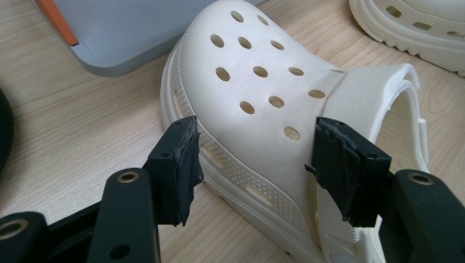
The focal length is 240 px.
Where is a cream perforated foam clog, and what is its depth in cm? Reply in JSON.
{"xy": [246, 80], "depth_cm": 13.6}
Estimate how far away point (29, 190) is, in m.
0.145
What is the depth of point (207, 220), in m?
0.163
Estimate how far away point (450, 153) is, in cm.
24.1
